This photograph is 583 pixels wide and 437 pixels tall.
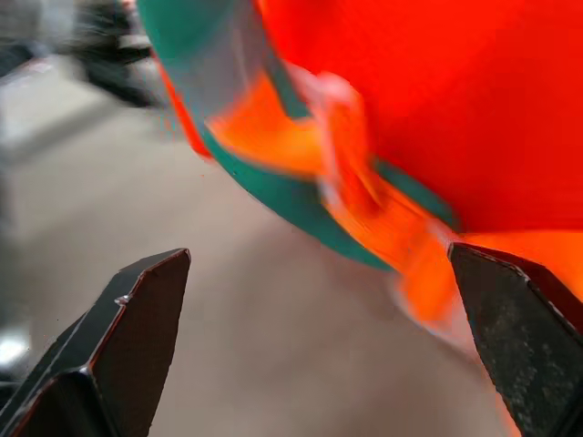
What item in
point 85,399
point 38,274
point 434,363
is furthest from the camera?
point 38,274

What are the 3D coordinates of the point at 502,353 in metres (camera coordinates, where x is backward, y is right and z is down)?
(-0.076, 0.046, 0.029)

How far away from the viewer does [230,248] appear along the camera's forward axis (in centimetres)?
19.3

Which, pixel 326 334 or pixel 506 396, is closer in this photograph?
pixel 506 396

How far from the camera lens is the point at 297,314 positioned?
159 mm

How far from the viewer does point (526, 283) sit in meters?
0.069

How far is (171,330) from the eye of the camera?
0.280 ft

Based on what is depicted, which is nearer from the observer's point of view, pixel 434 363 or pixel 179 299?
pixel 179 299

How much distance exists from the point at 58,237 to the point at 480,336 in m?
0.275

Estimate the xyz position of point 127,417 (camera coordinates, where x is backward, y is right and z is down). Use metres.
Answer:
(-0.064, -0.028, 0.036)

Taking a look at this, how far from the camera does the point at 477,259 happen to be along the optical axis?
0.085 metres

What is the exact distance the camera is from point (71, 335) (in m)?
0.061

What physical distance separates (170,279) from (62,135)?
379 mm

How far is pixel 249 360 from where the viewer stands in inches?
5.93

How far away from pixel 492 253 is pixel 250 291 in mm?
114

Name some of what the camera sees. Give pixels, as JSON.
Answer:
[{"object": "orange straps", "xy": [364, 191]}]

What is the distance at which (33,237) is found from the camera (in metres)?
0.269

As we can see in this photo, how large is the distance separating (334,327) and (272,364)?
30 mm
